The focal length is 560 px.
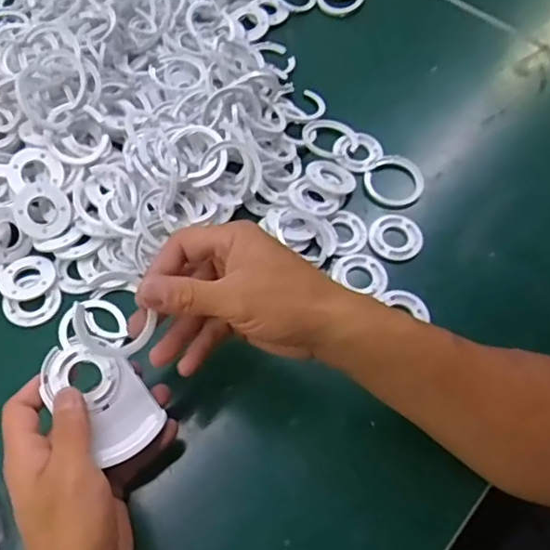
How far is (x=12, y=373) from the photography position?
411mm

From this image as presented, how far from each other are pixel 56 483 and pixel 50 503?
0.034 ft

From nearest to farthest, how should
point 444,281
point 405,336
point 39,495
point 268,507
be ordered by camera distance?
point 39,495 < point 405,336 < point 268,507 < point 444,281

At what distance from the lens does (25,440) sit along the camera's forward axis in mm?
315

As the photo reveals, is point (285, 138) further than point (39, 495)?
Yes

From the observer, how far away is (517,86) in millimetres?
604

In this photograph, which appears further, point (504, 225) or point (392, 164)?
point (504, 225)

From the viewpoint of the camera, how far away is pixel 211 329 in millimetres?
358

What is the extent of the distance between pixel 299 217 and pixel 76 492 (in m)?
0.277

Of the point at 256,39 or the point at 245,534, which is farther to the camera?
the point at 256,39

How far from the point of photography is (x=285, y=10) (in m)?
0.612

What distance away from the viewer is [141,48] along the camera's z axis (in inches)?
21.03

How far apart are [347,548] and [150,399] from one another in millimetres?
165

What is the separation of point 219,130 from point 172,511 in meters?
0.297

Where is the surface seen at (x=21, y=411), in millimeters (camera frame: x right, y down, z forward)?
(-158, 85, 330)

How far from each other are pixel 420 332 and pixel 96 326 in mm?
239

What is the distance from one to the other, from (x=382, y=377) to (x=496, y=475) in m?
0.102

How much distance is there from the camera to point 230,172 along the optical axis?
19.39 inches

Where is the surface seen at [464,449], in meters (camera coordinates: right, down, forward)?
(0.121, 0.113, 0.358)

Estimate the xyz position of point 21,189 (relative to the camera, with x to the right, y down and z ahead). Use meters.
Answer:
(-0.204, -0.068, 0.440)

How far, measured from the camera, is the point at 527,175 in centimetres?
62.0

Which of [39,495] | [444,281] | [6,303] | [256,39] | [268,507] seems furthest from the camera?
[256,39]

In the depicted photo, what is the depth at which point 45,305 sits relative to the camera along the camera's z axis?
42.6 centimetres
